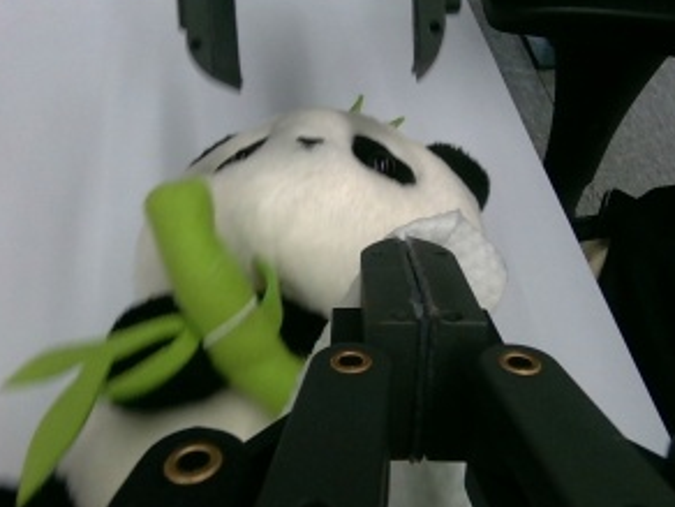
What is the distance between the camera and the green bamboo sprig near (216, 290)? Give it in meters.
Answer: around 0.125 meters
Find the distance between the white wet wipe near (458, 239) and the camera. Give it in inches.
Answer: around 5.3 inches
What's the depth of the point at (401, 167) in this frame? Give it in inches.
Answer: around 7.3 inches
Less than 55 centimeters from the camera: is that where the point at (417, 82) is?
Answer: yep
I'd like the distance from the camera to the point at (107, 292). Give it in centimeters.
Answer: around 26.3 centimeters
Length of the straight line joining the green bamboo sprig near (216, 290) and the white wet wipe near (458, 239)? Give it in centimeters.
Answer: around 6.4 centimeters
